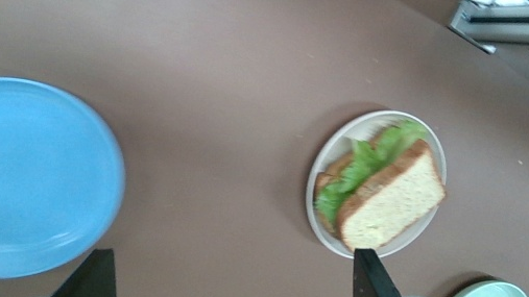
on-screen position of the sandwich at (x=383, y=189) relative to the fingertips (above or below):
above
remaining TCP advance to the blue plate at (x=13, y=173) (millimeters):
231
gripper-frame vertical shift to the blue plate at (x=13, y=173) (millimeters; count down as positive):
27
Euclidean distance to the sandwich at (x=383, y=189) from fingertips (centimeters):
33.3
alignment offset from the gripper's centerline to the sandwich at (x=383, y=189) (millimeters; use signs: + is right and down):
(149, 60)
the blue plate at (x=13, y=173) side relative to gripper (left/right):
left
